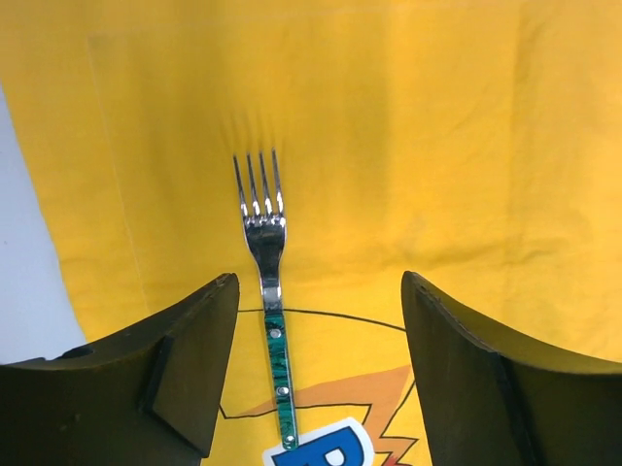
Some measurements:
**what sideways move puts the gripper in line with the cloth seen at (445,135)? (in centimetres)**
right by 7.0

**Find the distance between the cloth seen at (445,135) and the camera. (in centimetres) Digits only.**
21.1

